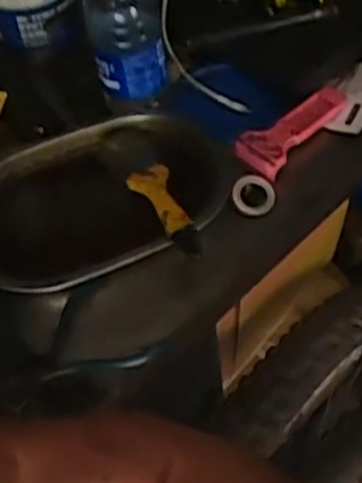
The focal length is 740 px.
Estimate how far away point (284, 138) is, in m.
0.674
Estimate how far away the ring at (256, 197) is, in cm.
64.6
